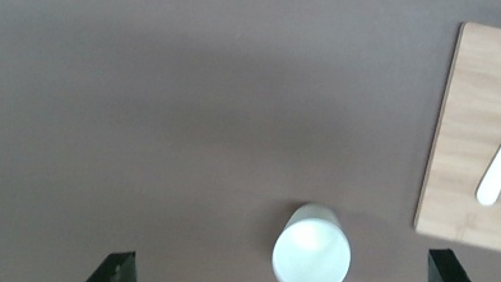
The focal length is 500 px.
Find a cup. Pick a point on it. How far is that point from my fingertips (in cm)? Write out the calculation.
Where the fingertips would meet: at (282, 258), depth ~ 16.4 cm
Cup: at (310, 252), depth ~ 50.5 cm
Forward = object depth - fingertip depth = 50.5 - 16.4 = 34.1 cm
Right of the fingertips ~ 0.6 cm
Down from the fingertips ~ 11.8 cm
Distance = sqrt(forward**2 + right**2 + down**2) = sqrt(34.1**2 + 0.6**2 + 11.8**2) = 36.1 cm
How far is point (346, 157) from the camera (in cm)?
55.8
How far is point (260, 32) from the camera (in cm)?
54.9
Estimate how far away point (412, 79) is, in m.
0.55
